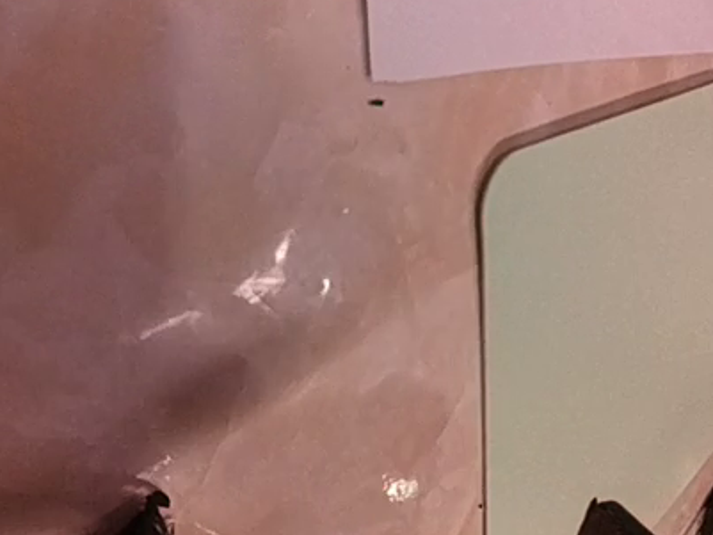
Depth to the spot at column 244, row 411, please. Use cm. Format: JSON -> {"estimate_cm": 10.4}
Depth to the spot at column 459, row 55, please. Use cm. Format: JSON -> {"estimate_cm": 11.4}
Depth to the spot at column 240, row 375, please. Use cm. Format: JSON -> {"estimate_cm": 10.2}
